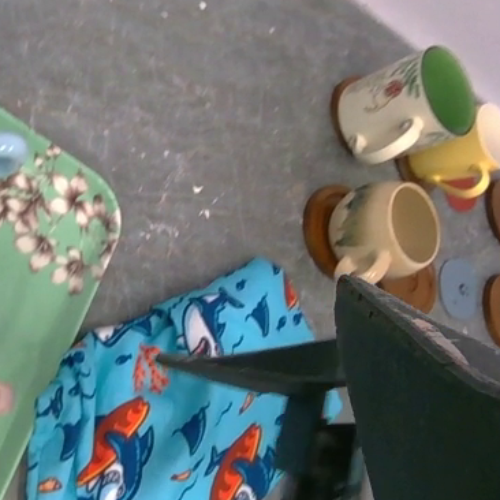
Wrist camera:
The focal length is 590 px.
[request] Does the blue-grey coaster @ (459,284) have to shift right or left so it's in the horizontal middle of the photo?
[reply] left
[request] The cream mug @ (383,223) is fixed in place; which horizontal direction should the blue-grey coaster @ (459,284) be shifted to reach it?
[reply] left
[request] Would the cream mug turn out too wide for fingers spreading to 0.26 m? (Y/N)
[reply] N
